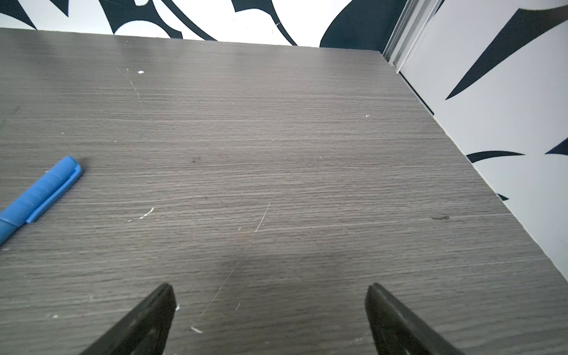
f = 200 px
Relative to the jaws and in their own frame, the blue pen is 6.9 inches to the left, 0.3 inches up and 2.7 inches forward.
